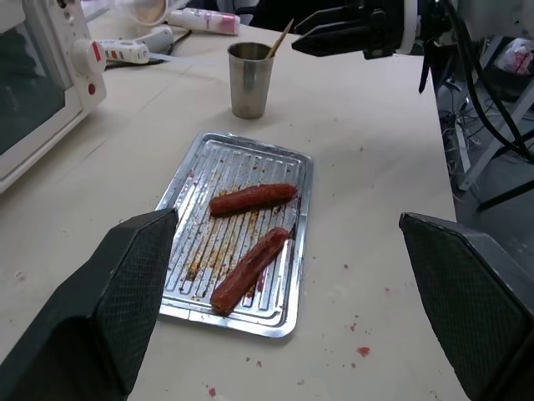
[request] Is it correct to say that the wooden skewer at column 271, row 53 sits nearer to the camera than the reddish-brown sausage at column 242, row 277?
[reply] No.
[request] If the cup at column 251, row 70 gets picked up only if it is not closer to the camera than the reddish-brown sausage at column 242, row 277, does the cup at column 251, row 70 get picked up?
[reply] Yes.
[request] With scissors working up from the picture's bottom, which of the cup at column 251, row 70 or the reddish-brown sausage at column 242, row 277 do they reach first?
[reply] The reddish-brown sausage.
